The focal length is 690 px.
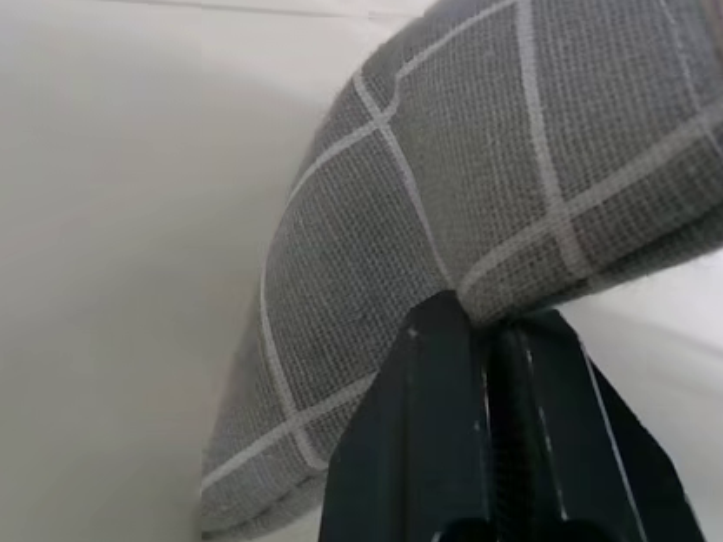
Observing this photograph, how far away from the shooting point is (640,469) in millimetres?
62

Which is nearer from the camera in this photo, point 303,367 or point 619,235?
point 619,235

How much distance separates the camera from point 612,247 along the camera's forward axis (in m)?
0.071

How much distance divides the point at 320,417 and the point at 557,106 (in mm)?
57

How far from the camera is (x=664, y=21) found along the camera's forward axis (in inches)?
2.89

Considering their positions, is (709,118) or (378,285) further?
(378,285)

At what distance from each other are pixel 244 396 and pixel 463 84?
63mm

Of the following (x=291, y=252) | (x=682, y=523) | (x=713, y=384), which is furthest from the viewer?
(x=713, y=384)

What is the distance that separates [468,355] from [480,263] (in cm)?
1.5

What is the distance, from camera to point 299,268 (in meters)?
0.114

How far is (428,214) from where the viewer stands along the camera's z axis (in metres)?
0.098

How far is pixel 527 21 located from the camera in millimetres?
90

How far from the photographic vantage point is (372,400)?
7.0cm

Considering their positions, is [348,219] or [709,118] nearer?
[709,118]

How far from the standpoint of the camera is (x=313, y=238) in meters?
0.113

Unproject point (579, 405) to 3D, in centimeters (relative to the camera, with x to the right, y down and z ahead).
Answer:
(2.1, 1.3, 6.5)

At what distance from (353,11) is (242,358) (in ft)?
0.856

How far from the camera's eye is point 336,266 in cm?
10.9

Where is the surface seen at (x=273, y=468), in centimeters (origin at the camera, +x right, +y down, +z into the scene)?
(-1.4, 3.1, 11.1)

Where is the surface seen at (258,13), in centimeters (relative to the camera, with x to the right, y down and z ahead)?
(-4.4, -11.0, 29.6)

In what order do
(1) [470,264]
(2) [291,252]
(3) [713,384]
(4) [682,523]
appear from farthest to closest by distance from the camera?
(3) [713,384] > (2) [291,252] > (1) [470,264] > (4) [682,523]

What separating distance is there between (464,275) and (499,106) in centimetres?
2.2
